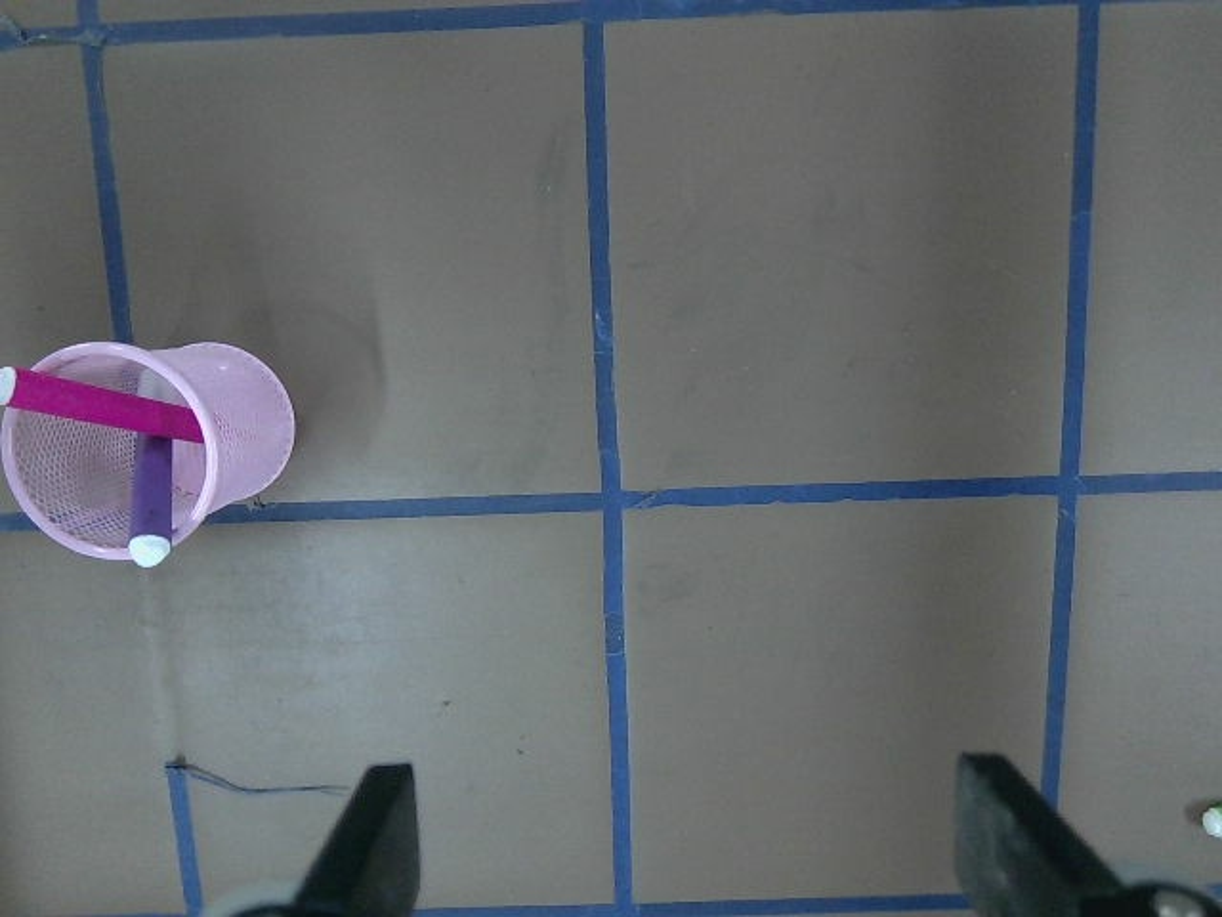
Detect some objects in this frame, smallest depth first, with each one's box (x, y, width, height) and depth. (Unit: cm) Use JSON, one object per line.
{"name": "magenta marker", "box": [0, 367, 202, 76], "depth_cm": 32.5}
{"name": "small white object", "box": [128, 535, 44, 34], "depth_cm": 35.3}
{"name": "purple marker", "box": [128, 371, 46, 196], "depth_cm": 36.7}
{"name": "pink mesh cup", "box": [0, 342, 294, 218], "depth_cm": 39.5}

